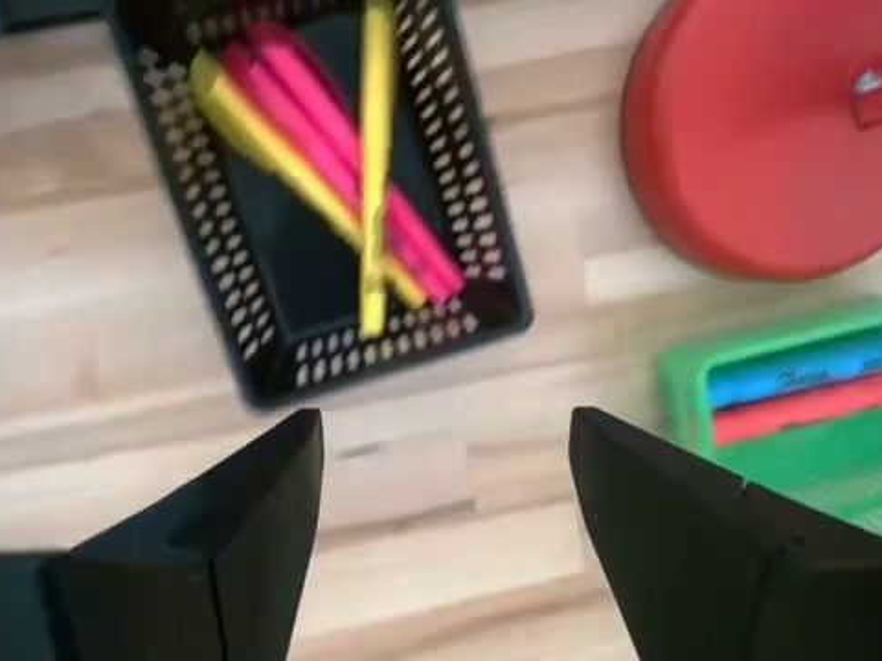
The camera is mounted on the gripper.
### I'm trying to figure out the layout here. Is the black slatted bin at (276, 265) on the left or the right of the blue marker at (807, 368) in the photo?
Left

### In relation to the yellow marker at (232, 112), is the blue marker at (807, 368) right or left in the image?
Right

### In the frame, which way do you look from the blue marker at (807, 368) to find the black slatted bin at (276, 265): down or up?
Up

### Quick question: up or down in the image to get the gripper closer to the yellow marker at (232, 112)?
Up

